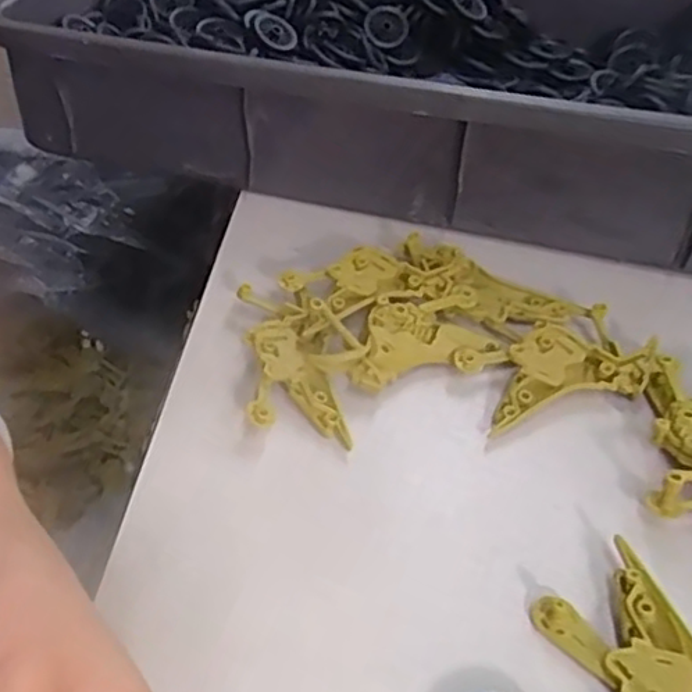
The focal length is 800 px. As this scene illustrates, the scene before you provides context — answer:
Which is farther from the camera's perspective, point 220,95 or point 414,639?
point 220,95

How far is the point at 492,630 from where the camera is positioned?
31.3 centimetres

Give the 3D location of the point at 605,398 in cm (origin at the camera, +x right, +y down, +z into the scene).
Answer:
(12.0, 2.3, 40.3)

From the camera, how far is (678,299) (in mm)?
478

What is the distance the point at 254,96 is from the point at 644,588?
1.017 feet

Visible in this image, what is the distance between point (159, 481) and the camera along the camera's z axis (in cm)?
33.9

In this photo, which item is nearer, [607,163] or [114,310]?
[607,163]

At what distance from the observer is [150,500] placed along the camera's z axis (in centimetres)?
33.0

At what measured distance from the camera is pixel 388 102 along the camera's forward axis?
1.416 feet

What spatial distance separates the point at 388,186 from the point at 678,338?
0.578 feet

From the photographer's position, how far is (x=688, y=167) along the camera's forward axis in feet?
1.385

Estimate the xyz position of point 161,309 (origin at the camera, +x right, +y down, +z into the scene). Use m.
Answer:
(-0.196, -0.040, 0.821)

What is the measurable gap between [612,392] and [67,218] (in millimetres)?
523

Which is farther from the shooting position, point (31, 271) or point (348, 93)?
point (31, 271)

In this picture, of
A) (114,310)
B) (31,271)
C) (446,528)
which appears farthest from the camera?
(114,310)

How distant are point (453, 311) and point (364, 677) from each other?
0.195 metres

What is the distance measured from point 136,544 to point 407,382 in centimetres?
15.5

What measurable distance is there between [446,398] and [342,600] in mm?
123

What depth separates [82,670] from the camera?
207 millimetres

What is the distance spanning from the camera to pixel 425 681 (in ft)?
0.964

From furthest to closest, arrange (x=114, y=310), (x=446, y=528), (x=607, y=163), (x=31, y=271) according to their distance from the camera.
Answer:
1. (x=114, y=310)
2. (x=31, y=271)
3. (x=607, y=163)
4. (x=446, y=528)

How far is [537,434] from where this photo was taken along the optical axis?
383 mm

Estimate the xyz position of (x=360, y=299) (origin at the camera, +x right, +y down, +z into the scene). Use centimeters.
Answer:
(0.6, -2.5, 41.7)
